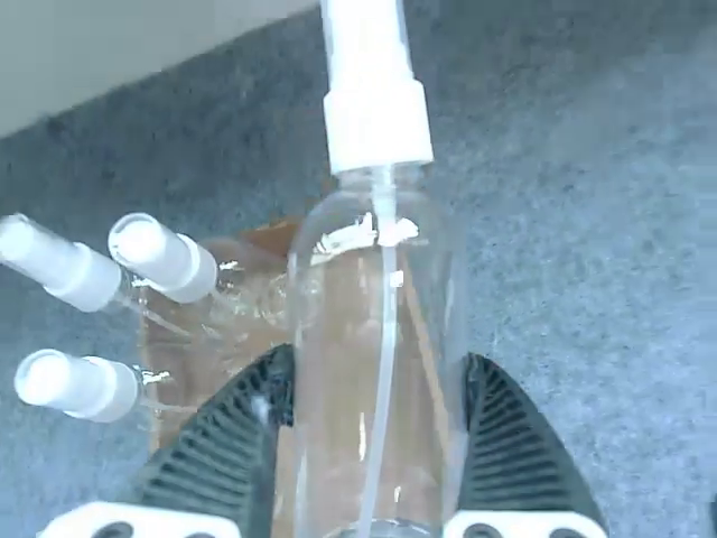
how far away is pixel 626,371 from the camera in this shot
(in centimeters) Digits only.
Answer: 25.0
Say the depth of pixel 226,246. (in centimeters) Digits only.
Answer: 27.3
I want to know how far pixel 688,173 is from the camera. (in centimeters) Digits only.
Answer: 25.8
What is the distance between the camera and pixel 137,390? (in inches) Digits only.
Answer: 7.7
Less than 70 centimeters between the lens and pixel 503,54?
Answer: yes
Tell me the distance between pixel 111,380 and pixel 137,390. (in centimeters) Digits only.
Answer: 1.7
